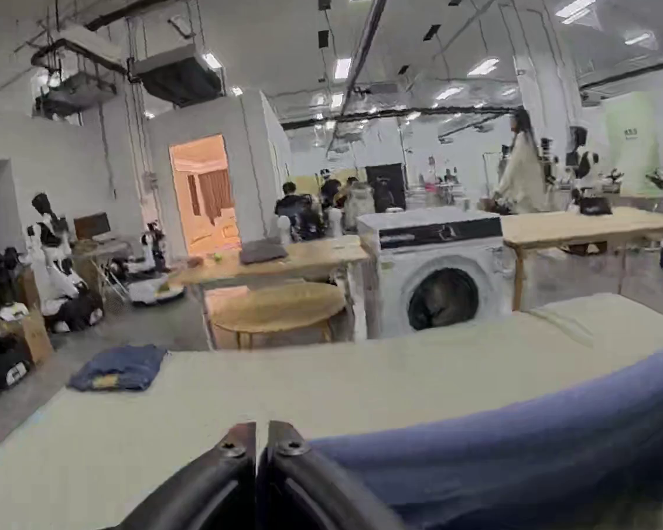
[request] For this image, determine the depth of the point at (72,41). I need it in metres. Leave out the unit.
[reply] 2.430
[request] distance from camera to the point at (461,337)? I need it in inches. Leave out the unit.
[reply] 37.3
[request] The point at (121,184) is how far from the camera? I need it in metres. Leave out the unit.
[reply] 5.037
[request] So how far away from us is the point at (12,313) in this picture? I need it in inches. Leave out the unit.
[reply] 74.7
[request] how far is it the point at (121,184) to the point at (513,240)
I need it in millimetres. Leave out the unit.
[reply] 5968
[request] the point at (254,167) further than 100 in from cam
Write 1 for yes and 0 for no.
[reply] 1
